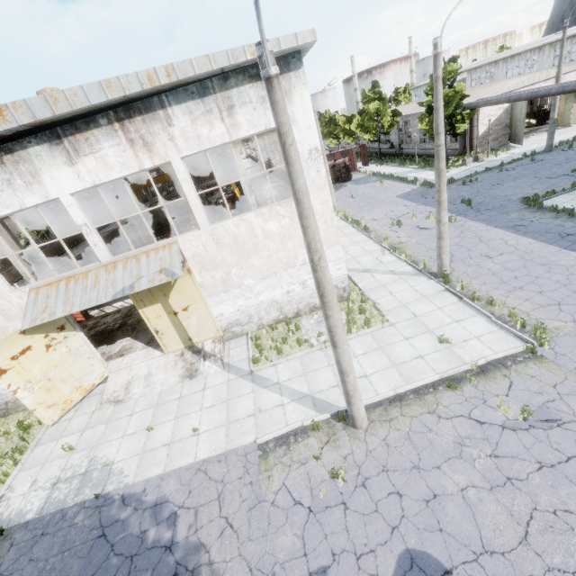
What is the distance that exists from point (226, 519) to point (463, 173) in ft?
101

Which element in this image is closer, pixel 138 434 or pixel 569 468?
pixel 569 468

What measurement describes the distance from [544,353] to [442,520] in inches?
235

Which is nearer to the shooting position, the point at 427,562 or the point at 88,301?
the point at 427,562

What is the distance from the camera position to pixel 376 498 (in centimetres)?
671

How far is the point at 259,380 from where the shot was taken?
11.1 metres

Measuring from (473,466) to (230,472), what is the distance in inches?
246

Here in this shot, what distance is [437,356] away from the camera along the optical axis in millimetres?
9664

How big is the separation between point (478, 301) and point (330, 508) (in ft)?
30.2

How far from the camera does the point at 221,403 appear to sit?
10570 mm

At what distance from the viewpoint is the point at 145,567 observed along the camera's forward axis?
682 cm

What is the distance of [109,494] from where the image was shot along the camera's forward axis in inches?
343

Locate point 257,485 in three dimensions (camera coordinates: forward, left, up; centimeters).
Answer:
(771, 81, -529)

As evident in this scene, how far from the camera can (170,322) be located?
12.9 metres

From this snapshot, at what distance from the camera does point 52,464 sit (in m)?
10.3

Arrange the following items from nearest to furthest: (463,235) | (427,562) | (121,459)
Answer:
(427,562) < (121,459) < (463,235)

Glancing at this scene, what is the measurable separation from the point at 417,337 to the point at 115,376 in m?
13.3

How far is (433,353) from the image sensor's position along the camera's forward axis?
9.84m

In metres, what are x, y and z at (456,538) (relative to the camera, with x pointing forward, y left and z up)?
(5.75, -3.37, -5.01)

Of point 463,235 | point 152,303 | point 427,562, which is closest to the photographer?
point 427,562

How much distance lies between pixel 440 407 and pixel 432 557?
3.49 metres

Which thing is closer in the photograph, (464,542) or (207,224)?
(464,542)

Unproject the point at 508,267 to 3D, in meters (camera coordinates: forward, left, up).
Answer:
(12.70, -9.71, 0.89)
